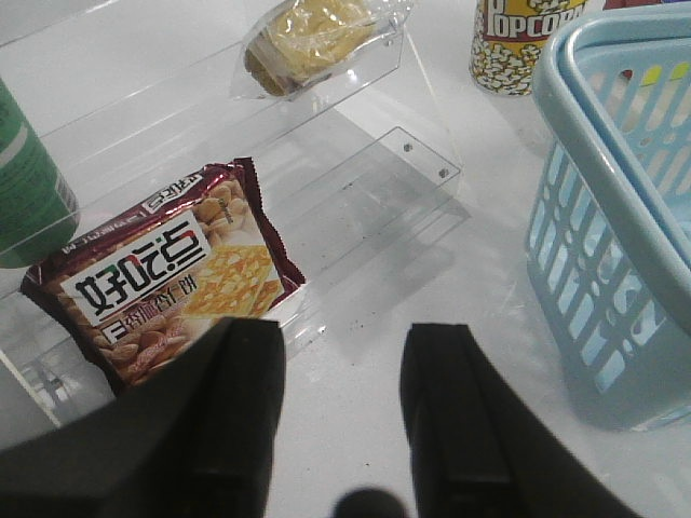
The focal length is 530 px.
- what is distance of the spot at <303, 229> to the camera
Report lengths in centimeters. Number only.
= 46.2
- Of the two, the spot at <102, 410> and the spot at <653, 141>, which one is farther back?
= spot at <653, 141>
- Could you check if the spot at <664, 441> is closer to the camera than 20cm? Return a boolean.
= false
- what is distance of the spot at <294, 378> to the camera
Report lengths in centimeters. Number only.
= 38.2
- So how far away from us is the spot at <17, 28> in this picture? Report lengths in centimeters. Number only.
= 66.0
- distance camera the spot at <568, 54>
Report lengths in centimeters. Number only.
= 29.1
